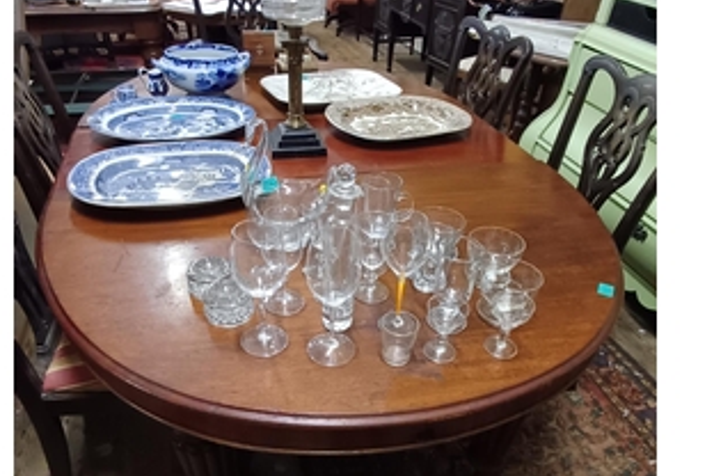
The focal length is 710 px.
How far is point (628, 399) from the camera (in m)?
2.076
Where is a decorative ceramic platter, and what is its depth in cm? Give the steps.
Pixel: (161, 175)
Endpoints: (67, 184), (243, 168)
Span in pixels = sqrt((243 - 67)^2 + (184 - 168)^2) = 177 px
Actual span: about 38.0 cm
Depth = focal length * actual span / span in pixels = 710 * 38.0 / 177 = 152.4 cm
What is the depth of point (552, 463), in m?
1.861
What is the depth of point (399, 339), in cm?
112.3
